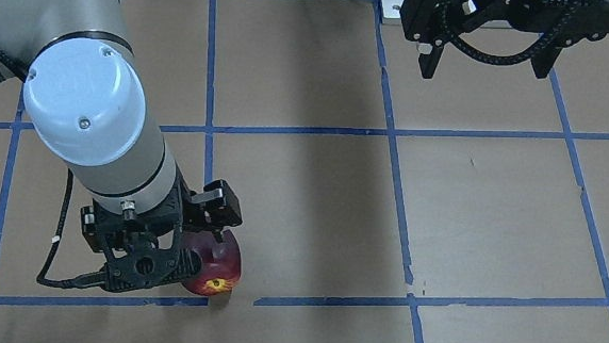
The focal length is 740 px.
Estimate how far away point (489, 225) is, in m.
0.92
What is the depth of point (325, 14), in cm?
108.2
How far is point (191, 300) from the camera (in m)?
0.85
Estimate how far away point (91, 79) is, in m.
0.49
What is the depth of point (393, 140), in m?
0.98
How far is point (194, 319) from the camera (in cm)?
84.1
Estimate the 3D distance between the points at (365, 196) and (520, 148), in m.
0.23
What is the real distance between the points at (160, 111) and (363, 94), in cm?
27.6
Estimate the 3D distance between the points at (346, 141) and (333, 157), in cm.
3.2
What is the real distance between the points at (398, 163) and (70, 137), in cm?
55.5
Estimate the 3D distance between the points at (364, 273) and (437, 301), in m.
0.09
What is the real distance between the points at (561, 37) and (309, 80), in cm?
50.6
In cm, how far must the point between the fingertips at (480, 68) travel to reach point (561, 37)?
6.5
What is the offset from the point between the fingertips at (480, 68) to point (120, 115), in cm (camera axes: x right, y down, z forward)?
-26.8, 4.7, -9.2
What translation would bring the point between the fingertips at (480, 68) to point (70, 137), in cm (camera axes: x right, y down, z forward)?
-30.0, 6.2, -9.6
